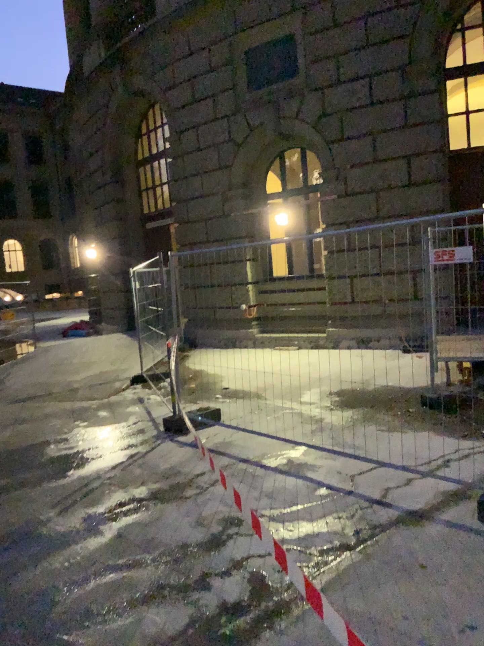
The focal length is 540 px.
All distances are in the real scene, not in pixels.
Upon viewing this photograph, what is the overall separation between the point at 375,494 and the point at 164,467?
1.84 m

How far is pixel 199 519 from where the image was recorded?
144 inches

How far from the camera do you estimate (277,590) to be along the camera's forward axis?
279cm

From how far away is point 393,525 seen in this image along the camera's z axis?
340 cm

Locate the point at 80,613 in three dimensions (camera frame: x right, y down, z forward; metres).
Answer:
(-0.81, 1.50, 2.70)

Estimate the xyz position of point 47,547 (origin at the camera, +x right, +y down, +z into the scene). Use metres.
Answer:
(-1.22, 1.46, 3.39)

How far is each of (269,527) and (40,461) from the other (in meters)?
2.54

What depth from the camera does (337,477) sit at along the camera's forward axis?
4230 millimetres

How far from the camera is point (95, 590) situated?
2.89m

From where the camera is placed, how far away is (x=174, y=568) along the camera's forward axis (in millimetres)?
3076

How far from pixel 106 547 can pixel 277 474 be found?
1.52 meters

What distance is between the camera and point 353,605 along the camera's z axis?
8.43ft

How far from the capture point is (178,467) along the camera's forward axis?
466 cm

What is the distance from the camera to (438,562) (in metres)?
2.93

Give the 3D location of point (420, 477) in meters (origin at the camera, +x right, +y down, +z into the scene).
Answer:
(1.39, 1.24, 4.14)
